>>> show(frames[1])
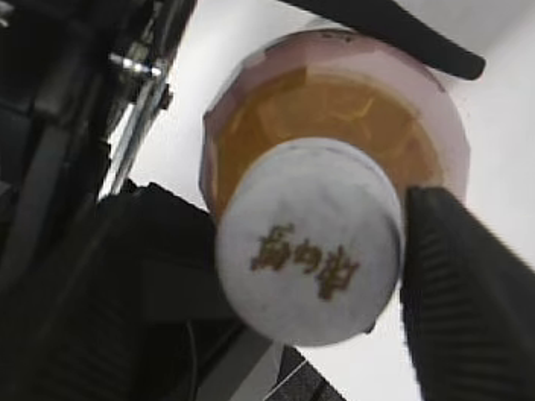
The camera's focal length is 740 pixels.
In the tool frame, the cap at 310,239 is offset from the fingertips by 6 mm right, 5 mm up and 4 mm back.
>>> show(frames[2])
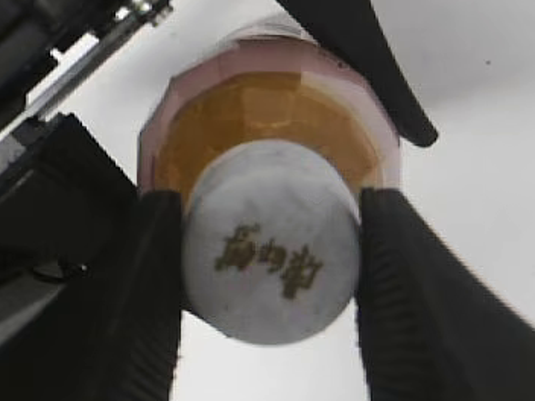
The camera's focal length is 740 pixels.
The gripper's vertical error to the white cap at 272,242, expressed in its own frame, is 5 mm up.
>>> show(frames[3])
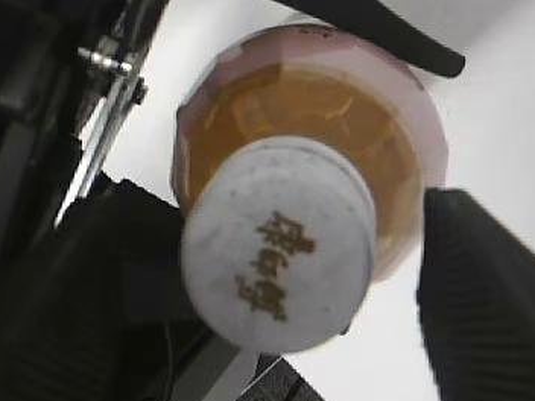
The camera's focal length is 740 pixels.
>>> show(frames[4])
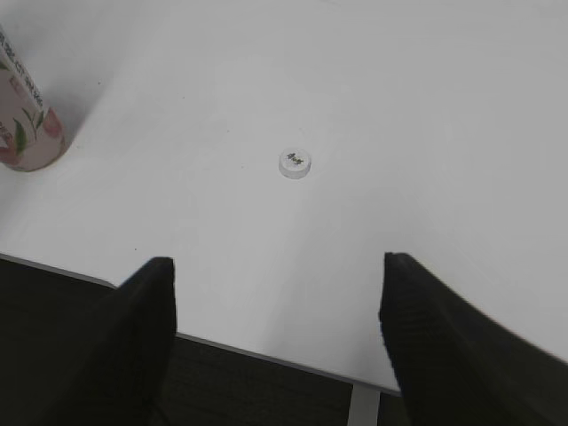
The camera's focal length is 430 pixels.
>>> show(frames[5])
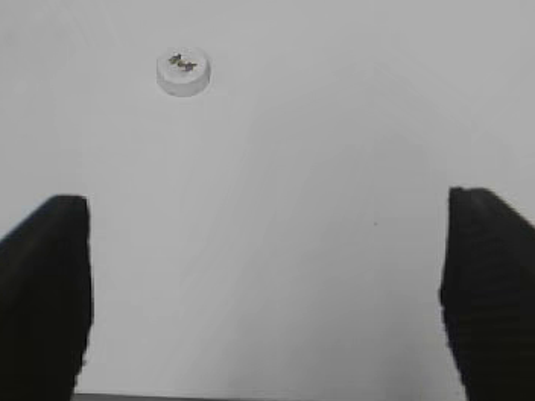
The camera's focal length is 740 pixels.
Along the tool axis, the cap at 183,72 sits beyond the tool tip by 300 mm.
